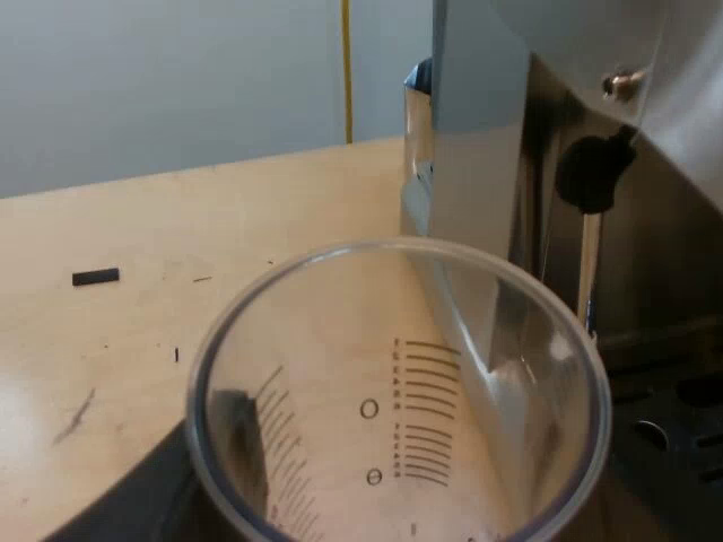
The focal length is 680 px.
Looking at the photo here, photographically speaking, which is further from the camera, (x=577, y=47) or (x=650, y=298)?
(x=650, y=298)

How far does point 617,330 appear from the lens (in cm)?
35.9

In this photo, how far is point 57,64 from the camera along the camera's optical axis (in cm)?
91.2

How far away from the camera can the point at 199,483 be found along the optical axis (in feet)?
0.29

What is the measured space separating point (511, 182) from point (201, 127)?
80.9 centimetres

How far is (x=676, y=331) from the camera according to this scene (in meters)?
0.37

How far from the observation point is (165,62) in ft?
3.09

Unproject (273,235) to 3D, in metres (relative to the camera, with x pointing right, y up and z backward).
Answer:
(-0.073, 0.040, -0.519)

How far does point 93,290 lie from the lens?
48.2 cm

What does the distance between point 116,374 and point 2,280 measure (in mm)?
137

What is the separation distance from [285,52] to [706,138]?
2.883ft

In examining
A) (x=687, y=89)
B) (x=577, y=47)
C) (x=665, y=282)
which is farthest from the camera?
(x=665, y=282)

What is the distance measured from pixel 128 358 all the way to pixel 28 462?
0.08 m

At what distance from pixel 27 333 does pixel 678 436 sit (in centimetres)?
39.4

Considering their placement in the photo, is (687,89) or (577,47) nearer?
(687,89)

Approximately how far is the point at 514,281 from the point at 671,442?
253 mm

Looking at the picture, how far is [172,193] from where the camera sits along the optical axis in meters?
0.56

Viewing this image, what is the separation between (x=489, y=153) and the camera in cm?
30.5

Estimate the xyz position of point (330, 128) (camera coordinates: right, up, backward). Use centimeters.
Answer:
(-6.2, 24.7, -105.8)

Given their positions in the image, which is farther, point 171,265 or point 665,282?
point 171,265

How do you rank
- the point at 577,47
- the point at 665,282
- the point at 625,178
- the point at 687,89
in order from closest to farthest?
the point at 687,89 < the point at 577,47 < the point at 625,178 < the point at 665,282

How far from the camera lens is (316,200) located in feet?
1.80

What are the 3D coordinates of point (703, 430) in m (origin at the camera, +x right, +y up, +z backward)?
(0.154, -0.066, -0.320)
